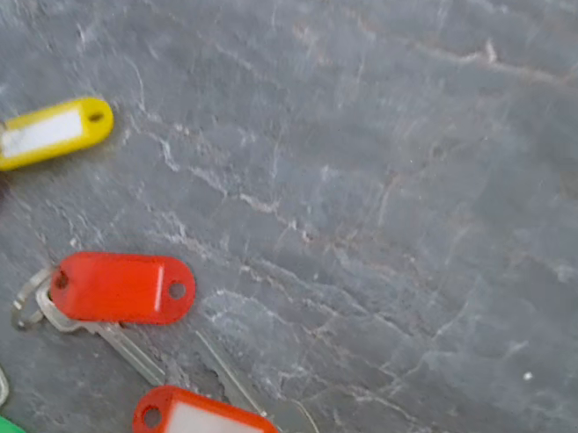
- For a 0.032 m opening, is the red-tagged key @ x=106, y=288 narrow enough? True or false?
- True.
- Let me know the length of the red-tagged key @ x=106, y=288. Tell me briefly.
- Maybe 0.050 m.
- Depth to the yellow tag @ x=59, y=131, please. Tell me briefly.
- Somewhere near 0.213 m.
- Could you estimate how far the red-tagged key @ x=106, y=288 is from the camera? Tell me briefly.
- Roughly 0.198 m.
